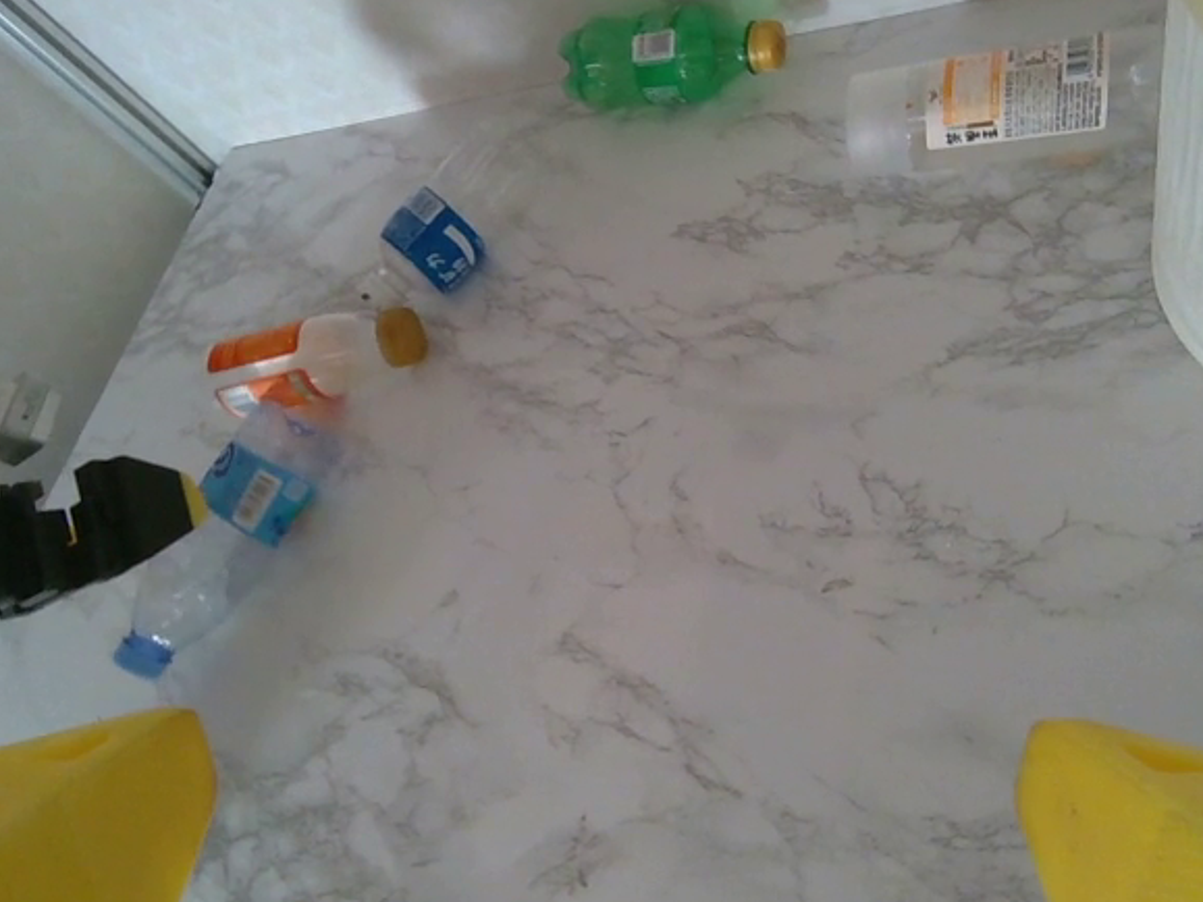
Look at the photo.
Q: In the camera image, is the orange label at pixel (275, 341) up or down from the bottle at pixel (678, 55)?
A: Down.
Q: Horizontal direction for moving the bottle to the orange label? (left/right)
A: Left.
